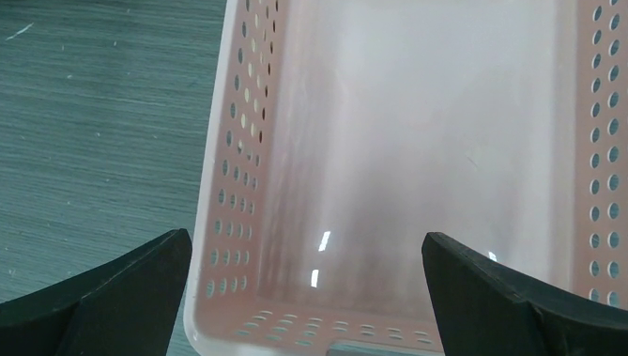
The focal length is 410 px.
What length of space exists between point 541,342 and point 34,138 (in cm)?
34.3

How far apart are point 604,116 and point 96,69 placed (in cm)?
33.6

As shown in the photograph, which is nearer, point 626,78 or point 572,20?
point 626,78

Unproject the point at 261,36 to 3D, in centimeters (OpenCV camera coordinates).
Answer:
(-3.1, -8.4, 24.2)

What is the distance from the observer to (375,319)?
242mm

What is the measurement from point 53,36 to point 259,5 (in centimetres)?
18.7

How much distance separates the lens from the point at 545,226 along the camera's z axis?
0.244m

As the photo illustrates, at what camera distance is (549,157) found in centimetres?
25.1

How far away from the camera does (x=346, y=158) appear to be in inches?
10.49

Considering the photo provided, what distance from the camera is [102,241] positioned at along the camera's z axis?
278 millimetres

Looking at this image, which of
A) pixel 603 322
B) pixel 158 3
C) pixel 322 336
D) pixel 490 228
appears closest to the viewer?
pixel 603 322

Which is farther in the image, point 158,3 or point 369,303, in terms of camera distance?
point 158,3

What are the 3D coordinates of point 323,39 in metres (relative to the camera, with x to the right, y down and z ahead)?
(0.006, -0.095, 0.283)

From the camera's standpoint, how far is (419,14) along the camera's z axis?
27.8 centimetres

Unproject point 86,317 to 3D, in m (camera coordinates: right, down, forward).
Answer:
(-0.047, 0.029, 0.082)

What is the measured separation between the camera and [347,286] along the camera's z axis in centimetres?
25.1

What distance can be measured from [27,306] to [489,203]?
9.40 inches

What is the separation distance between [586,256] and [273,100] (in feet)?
0.686

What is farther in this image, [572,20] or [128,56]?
[128,56]

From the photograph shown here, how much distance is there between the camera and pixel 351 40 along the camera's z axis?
0.281m

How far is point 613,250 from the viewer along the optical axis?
0.203m

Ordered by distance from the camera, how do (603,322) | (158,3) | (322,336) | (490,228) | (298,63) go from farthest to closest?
(158,3)
(298,63)
(490,228)
(322,336)
(603,322)

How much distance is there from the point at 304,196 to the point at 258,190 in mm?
31
